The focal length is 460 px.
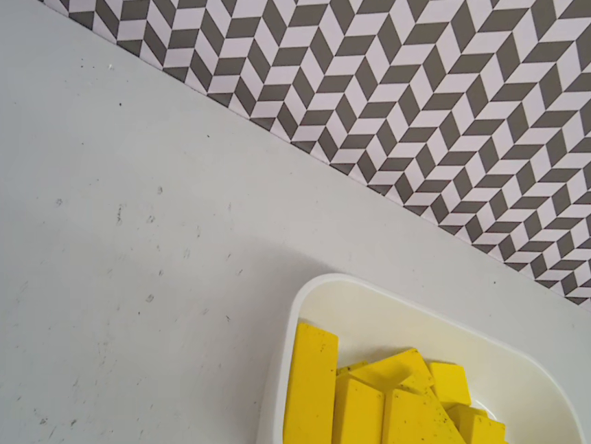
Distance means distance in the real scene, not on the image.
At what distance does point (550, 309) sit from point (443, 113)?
0.273 meters

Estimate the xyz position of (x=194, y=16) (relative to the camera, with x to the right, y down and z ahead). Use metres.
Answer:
(-0.096, -0.180, 0.454)

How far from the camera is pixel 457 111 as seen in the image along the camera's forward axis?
474mm

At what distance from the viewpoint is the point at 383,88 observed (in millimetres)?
470

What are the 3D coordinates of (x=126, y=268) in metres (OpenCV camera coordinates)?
(-0.120, 0.033, 0.323)

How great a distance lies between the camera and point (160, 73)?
0.462 meters

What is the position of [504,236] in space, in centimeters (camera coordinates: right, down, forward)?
(24.8, 1.8, 55.7)

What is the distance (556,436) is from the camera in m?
0.357

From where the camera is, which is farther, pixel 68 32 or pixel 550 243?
pixel 550 243

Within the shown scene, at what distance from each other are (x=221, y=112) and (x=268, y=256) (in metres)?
0.158

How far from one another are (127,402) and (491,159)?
418 millimetres

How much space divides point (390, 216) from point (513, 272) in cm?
18.1

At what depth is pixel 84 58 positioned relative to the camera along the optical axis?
424 mm

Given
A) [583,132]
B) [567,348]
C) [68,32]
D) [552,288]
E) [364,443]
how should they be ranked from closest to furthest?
[364,443] → [68,32] → [583,132] → [567,348] → [552,288]

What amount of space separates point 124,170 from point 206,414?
0.192m

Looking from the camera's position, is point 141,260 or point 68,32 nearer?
point 141,260

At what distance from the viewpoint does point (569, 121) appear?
0.466 meters

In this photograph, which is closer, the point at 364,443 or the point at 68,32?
the point at 364,443

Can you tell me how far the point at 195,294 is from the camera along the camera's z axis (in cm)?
33.8

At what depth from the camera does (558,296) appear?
592mm

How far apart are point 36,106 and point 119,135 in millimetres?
65

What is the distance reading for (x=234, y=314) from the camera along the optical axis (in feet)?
1.127

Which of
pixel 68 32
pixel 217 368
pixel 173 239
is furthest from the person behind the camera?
pixel 68 32
